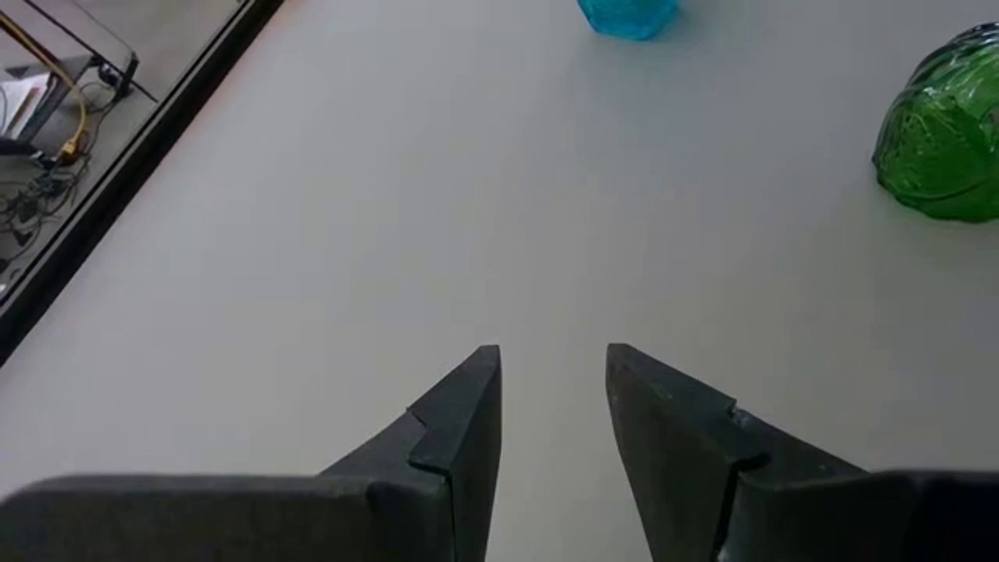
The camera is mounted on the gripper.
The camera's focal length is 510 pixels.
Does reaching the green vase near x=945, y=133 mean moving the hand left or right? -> right
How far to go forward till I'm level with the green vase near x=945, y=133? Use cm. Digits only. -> 10.5
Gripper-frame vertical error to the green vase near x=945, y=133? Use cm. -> up by 4.5
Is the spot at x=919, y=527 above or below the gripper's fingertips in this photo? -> below
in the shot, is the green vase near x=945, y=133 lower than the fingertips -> no
